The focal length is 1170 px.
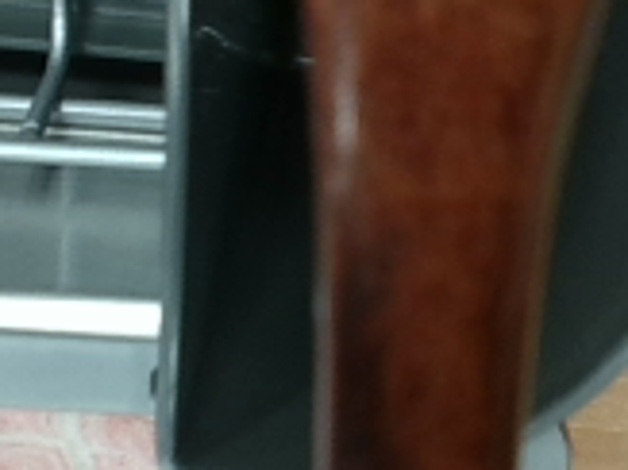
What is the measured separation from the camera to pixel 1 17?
23.2 cm

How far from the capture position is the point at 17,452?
0.710ft

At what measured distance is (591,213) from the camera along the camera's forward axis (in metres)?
0.138

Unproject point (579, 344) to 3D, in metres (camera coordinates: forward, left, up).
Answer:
(0.131, -0.029, -0.012)

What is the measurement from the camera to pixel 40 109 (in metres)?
0.207

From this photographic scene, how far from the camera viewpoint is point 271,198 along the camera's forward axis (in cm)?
18.5

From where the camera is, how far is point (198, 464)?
0.465 feet

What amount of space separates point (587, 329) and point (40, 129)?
110mm

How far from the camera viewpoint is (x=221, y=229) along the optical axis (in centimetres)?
14.8

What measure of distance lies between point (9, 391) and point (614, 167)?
9.7 centimetres

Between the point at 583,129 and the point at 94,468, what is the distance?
4.67 inches

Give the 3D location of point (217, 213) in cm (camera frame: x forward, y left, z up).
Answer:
(14.4, 1.2, 0.3)

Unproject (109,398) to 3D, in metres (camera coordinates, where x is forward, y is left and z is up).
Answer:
(0.180, 0.031, -0.025)

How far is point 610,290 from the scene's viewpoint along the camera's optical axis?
0.425ft

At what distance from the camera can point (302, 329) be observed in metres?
0.164
